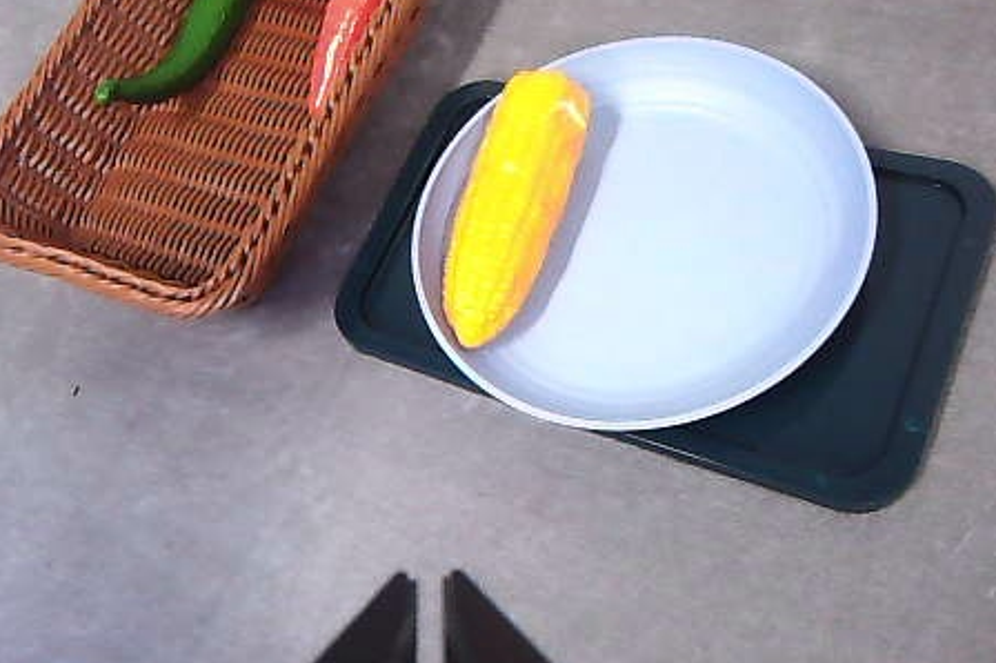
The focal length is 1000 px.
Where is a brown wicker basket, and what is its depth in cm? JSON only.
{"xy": [167, 208], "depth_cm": 54.3}
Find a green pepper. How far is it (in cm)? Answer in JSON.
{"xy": [216, 12], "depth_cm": 56.4}
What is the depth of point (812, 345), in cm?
39.1
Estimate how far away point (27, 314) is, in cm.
55.8
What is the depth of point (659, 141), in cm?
47.6
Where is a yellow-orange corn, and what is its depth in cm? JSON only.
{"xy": [523, 174], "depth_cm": 44.0}
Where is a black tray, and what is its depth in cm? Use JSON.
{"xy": [834, 439], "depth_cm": 39.8}
